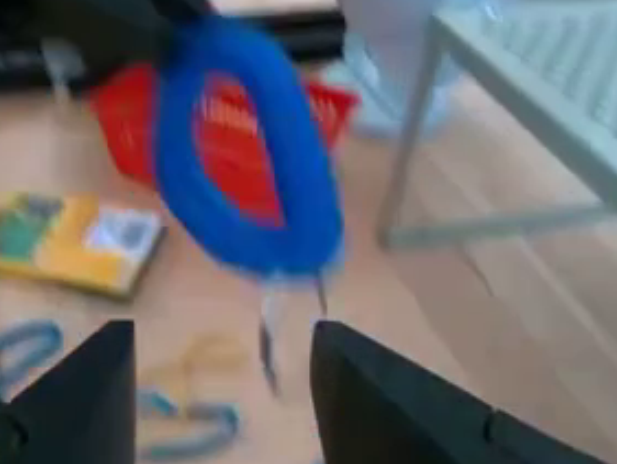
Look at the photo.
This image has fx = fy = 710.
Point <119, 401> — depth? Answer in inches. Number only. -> 3.2
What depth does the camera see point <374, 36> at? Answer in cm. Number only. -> 52.5
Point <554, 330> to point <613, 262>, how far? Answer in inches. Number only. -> 3.2
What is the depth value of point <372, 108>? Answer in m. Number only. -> 0.570
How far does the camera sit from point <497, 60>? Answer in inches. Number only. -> 13.3
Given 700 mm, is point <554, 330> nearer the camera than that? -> yes
